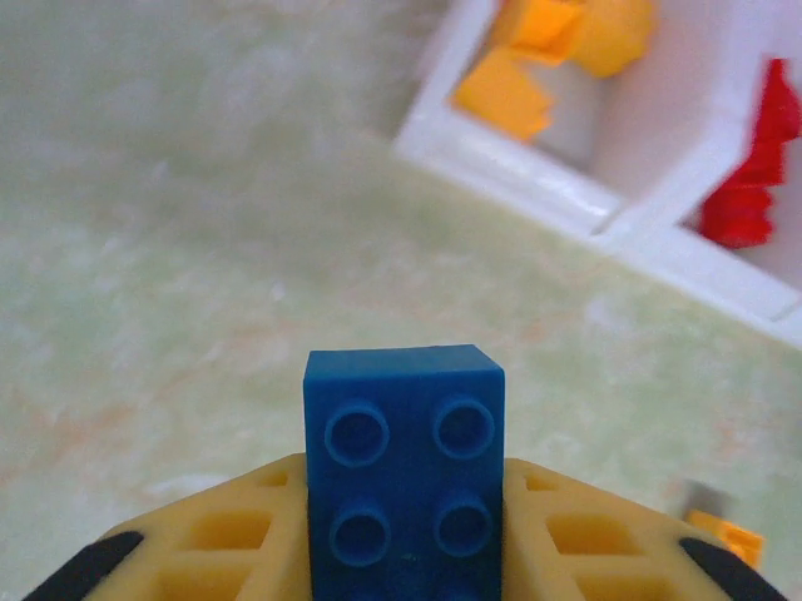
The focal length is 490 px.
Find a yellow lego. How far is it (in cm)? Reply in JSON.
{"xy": [496, 93], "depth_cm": 22.2}
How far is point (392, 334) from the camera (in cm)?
23.2
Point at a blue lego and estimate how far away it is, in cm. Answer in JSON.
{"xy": [405, 422], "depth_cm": 7.1}
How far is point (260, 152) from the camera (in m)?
0.220
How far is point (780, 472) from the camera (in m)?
0.302
